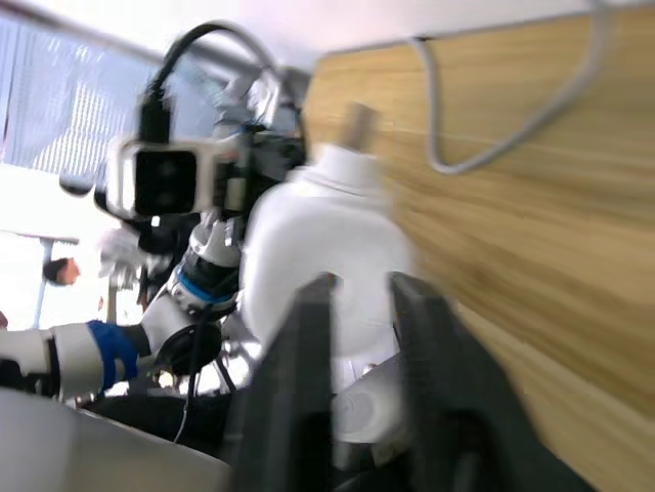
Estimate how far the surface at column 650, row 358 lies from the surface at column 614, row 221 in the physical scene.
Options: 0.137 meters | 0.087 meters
0.087 meters
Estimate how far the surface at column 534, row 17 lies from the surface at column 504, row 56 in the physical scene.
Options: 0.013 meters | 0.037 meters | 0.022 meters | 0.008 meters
0.037 meters
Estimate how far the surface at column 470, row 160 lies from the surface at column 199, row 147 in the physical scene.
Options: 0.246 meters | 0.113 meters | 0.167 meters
0.246 meters
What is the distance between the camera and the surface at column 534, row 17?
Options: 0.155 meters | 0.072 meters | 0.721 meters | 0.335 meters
0.335 meters
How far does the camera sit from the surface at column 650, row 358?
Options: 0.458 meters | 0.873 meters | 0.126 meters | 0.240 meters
0.240 meters
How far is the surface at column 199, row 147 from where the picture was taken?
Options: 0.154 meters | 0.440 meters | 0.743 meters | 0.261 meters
0.261 meters
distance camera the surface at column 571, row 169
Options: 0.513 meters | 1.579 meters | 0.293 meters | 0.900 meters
0.293 meters
